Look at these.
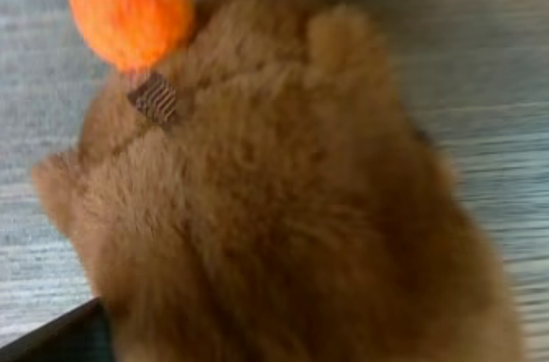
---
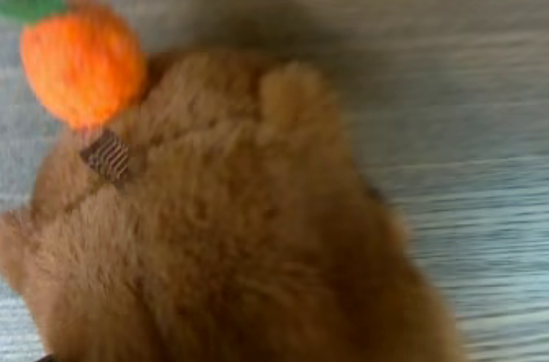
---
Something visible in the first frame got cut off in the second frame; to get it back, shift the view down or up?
down

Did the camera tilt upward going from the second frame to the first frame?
no

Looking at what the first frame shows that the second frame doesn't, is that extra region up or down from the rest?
down

